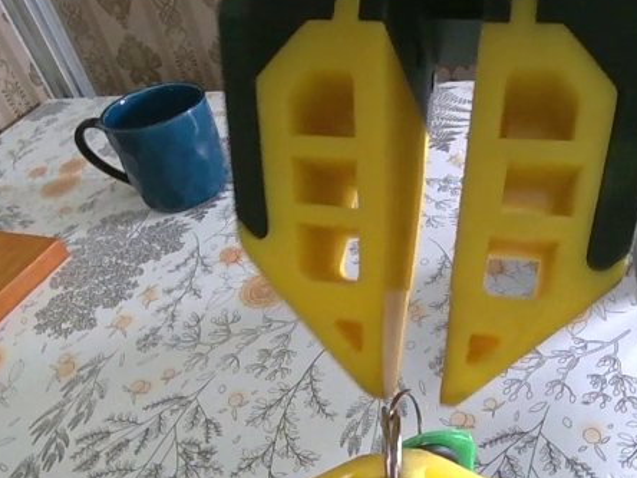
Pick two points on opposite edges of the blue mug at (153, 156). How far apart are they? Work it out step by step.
Real size ≈ 11.3 cm
Opposite edges: (131, 93), (173, 212)
Apparent size = √((173 - 131)² + (212 - 93)²) = 126 px
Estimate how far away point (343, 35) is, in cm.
8.0
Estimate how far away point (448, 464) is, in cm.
8.4
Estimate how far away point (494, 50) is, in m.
0.077
